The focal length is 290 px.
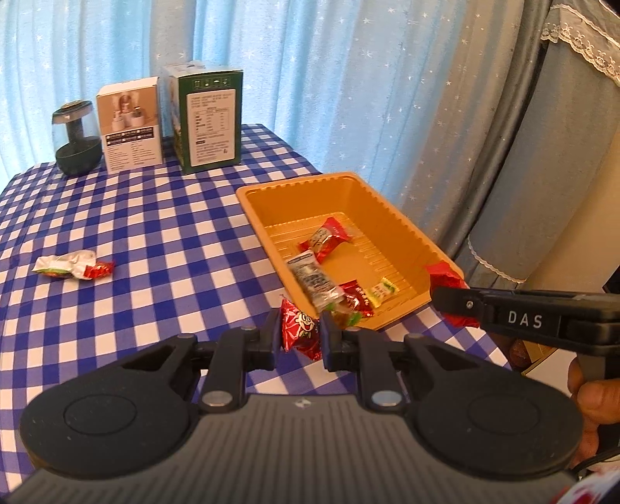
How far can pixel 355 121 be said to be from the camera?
2.921 feet

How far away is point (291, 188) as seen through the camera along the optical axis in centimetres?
44.2

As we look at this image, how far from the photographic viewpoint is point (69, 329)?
26.1cm

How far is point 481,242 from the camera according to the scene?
3.607 feet

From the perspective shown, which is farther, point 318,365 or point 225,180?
point 225,180

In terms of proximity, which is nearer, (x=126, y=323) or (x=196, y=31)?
(x=126, y=323)

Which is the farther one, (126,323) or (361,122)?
(361,122)

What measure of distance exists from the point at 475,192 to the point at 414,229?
0.963 metres

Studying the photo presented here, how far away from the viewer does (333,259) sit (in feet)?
1.363

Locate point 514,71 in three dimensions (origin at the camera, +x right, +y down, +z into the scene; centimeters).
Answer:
(83.0, -67.6, 74.1)

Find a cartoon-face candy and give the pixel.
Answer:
(300, 334)

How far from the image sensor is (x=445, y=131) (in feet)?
3.297

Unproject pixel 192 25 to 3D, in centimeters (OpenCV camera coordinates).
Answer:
(-28.6, -57.2, 55.2)

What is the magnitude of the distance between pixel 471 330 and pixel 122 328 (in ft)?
1.478

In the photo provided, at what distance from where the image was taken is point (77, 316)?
0.911 ft

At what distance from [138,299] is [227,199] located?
0.240 m

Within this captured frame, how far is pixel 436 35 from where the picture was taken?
0.721m

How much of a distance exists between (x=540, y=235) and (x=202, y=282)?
1.197m
